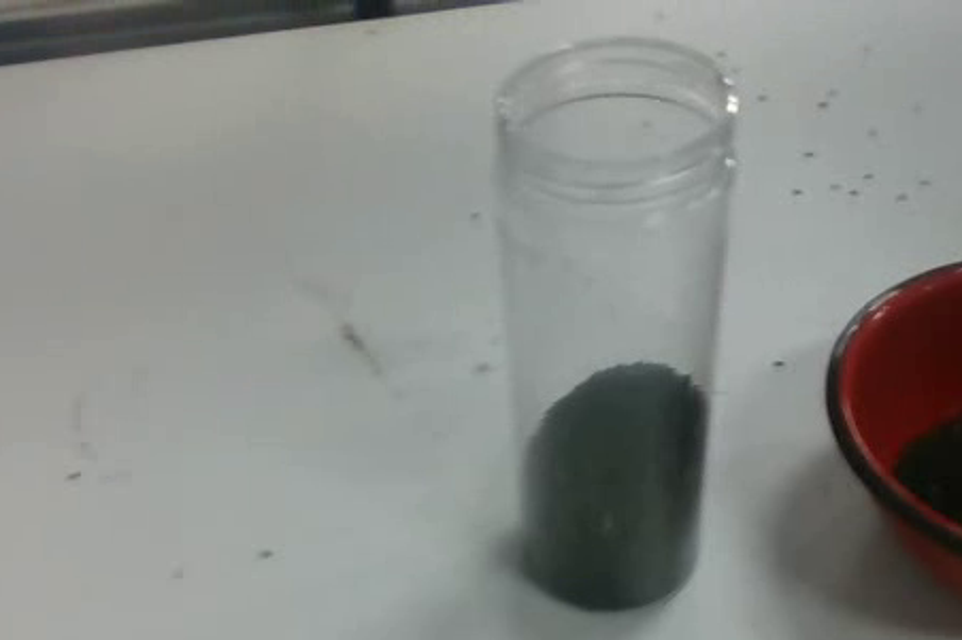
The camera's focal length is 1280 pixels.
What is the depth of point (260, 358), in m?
0.542
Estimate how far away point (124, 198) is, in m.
0.626
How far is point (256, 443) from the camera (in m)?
0.507
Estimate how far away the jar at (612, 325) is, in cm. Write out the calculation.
True span ~ 6.0 cm
Endpoints: (505, 325), (718, 325)
Span in pixels = 718 - 505 = 213 px
Distance = focal length * true span / span in pixels = 1280 * 6.0 / 213 = 36.1 cm
